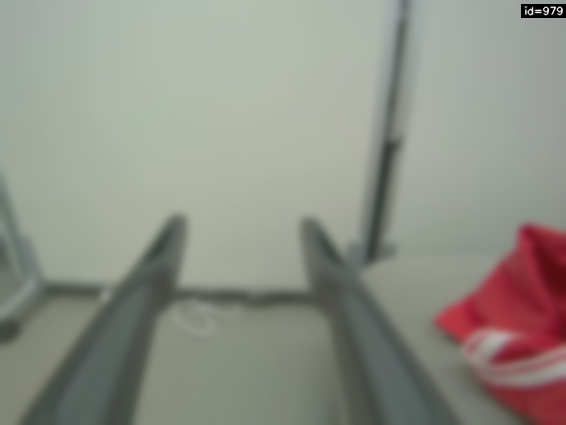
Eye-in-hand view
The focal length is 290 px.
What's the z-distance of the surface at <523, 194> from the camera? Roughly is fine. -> About 75 centimeters.
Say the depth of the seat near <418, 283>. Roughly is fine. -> About 43 centimeters.
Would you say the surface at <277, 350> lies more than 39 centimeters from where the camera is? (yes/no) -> Yes.
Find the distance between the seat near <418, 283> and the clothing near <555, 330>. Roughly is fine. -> About 17 centimeters.
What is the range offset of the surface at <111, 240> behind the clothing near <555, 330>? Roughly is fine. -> About 51 centimeters.
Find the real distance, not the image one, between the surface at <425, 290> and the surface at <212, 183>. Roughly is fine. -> About 51 centimeters.
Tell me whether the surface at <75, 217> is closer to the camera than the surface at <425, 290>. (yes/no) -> No.
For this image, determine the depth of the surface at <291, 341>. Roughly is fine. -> About 76 centimeters.
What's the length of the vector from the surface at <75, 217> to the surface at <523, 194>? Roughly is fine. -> About 115 centimeters.
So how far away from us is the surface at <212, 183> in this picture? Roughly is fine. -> About 72 centimeters.
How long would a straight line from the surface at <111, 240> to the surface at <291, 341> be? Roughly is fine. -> About 57 centimeters.
